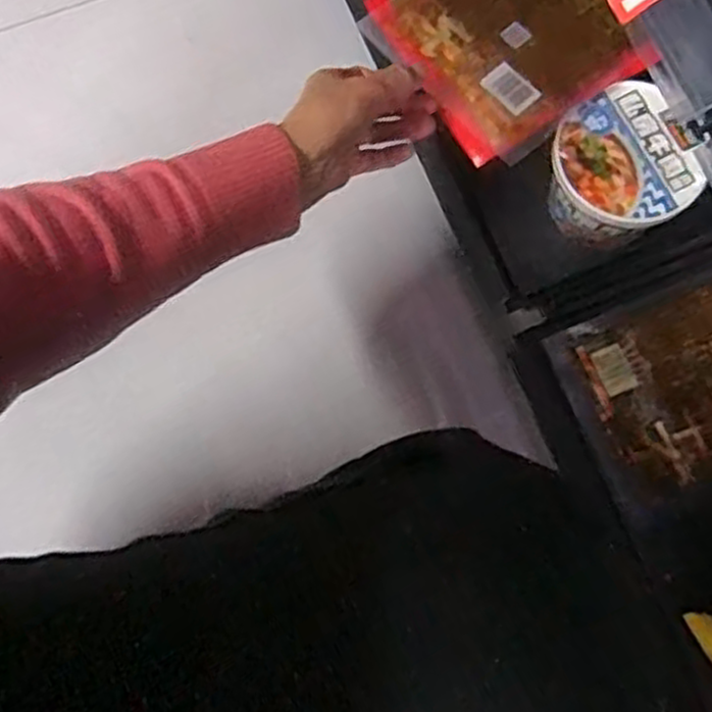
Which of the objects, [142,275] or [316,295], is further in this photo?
[316,295]

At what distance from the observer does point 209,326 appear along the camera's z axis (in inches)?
28.36

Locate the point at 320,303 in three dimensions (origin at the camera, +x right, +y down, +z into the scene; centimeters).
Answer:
(-3.2, -5.1, 71.3)

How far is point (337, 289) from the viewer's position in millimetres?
711

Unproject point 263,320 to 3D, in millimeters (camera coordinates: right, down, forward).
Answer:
(-86, -36, 720)

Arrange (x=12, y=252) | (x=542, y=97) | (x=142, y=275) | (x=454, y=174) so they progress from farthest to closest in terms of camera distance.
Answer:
1. (x=454, y=174)
2. (x=542, y=97)
3. (x=142, y=275)
4. (x=12, y=252)

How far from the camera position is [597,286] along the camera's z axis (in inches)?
25.54

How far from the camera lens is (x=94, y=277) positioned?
38.4cm

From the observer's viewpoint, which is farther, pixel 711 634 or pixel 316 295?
pixel 316 295

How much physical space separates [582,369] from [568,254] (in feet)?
0.332

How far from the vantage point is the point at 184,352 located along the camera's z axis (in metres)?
0.719

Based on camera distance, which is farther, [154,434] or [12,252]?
[154,434]

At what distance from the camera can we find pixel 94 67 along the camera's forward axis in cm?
88.2

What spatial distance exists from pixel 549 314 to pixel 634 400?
3.82 inches

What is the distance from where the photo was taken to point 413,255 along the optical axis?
2.269 feet

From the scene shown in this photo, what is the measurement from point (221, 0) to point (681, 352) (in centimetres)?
63.1

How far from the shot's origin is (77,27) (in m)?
0.838

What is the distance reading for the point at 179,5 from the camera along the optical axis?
851mm

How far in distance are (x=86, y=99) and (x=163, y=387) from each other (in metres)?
0.414

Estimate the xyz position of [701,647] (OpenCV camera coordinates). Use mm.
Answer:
(247, 205, 570)

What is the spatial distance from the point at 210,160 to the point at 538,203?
33.5 centimetres

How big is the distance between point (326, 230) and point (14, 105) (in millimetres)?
450

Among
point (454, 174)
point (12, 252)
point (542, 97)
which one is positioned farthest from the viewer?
point (454, 174)
